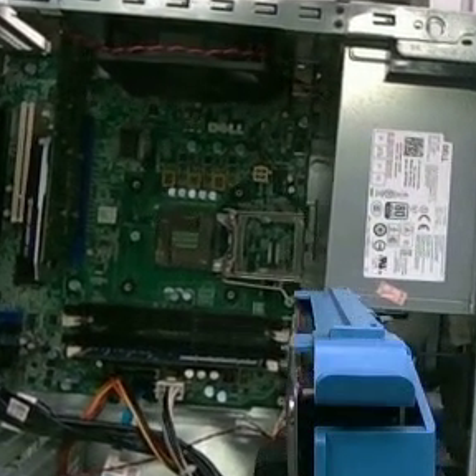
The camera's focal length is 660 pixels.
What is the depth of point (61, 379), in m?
0.472
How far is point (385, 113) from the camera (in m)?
0.344
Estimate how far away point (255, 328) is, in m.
0.474
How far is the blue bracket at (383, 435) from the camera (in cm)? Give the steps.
Actual size ≈ 2.0 cm
Endpoints: (315, 441), (434, 432)
Size in the image = sqrt((434 - 315)^2 + (441 - 432)^2) = 119 px
Depth = focal length * actual size / size in the image = 660 * 2.0 / 119 = 11.1 cm
